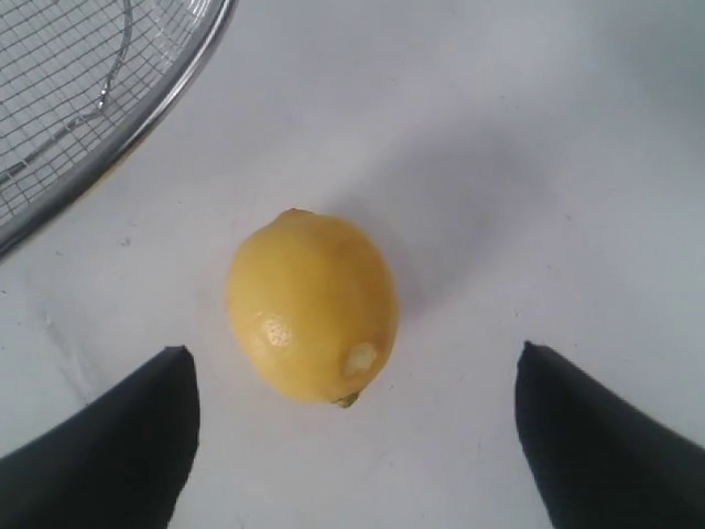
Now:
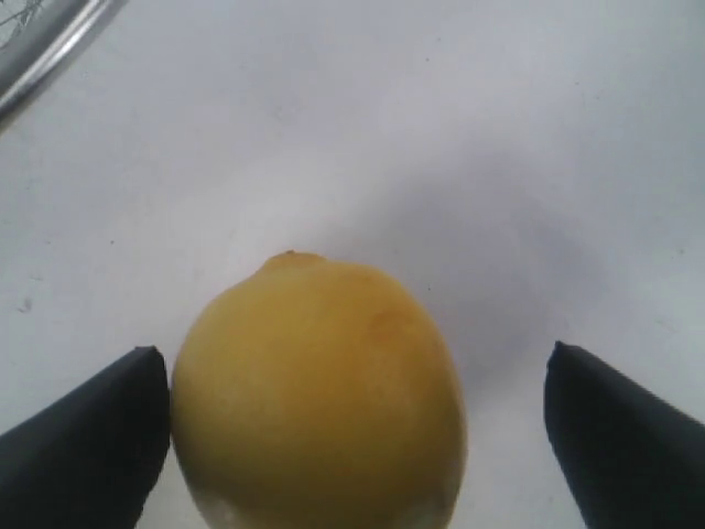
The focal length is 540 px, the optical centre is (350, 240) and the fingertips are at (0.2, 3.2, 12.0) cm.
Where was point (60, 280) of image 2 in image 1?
[147, 226]
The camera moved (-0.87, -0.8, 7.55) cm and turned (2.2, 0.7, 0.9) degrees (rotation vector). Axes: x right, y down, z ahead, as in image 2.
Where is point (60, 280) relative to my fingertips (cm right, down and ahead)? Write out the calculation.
Match in image 1: (147, 226)
Lens distortion: small
Without the rotation = (147, 226) rotated by (-2.2, -0.7, -0.9) degrees = (139, 250)
Parallax in x = 139 − 60 = 79 px
Pixels from centre = 139 − 350 = -211 px
Depth = (focal length × move right − pixels from centre × move ahead) / parallax = (540 × (-0.87) − (-211) × 7.55) / 79 = (-469.8 − (-1593.05)) / 79 = 1123.25 / 79 = 14.2 cm
Right of the camera = (x − centre x) × depth / focal length = (60 − 350) × 14.2 / 540 = -7.6 cm
Down from the camera = (y − centre y) × depth / focal length = (280 − 240) × 14.2 / 540 = 1.1 cm
From the fingertips = (right, down, depth) − fingertips = (-7.6, 1.1, 14.2) − (0.2, 3.2, 12.0) = (-7.8, -2.1, 2.2) cm
Would closing now pinch that exact spot? no
